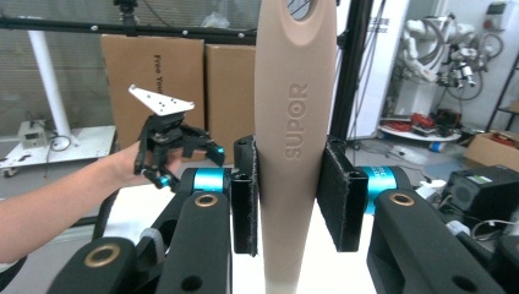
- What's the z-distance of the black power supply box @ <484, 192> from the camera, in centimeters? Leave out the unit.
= 134.7
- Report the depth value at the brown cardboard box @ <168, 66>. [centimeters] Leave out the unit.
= 178.7
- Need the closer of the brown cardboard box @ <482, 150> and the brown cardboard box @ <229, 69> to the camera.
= brown cardboard box @ <229, 69>
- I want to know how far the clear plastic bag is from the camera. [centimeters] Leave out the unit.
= 212.1
